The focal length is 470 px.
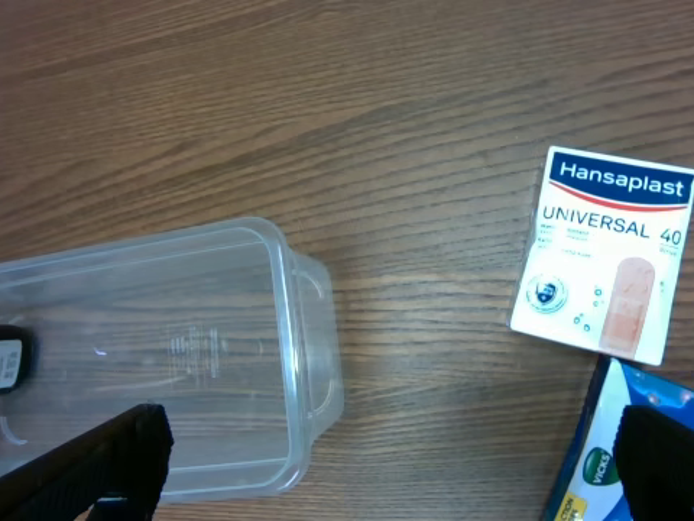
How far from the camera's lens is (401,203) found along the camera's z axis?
31.9cm

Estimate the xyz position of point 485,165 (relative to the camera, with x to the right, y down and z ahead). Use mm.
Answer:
(92, -63, 304)

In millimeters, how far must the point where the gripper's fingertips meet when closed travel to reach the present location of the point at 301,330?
134

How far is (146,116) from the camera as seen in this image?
0.392m

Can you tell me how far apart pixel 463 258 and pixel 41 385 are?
13.63 inches

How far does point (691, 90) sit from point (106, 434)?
342 millimetres

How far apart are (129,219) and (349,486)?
10.31 inches

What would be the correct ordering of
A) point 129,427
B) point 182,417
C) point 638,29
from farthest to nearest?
point 182,417 → point 638,29 → point 129,427

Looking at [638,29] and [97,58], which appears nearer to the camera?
[638,29]

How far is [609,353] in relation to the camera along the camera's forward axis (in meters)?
0.248

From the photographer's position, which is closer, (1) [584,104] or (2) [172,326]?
(1) [584,104]

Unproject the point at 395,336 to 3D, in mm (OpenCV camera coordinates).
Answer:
(33, 50, 309)

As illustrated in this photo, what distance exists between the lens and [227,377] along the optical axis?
344 mm

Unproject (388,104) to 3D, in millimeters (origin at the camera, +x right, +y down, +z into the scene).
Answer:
(30, -110, 330)

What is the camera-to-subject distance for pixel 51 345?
39.4 centimetres

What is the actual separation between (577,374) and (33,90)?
0.494 metres

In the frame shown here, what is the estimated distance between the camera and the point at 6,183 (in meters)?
0.428

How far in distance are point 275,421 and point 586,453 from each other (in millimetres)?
198

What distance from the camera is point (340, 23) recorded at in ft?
1.143

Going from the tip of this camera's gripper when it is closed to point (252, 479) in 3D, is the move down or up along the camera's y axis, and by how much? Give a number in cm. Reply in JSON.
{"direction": "down", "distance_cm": 7.2}

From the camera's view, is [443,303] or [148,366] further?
[148,366]

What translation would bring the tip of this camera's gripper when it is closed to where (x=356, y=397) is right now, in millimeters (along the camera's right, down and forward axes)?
(-1, 56, 218)

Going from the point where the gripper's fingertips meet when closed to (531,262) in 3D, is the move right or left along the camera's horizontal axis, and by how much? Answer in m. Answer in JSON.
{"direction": "right", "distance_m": 0.094}

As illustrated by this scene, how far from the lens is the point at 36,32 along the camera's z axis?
1.440ft

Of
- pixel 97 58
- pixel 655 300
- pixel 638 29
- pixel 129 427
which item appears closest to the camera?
pixel 129 427

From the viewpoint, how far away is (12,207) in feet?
1.388

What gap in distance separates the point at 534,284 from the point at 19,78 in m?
0.469
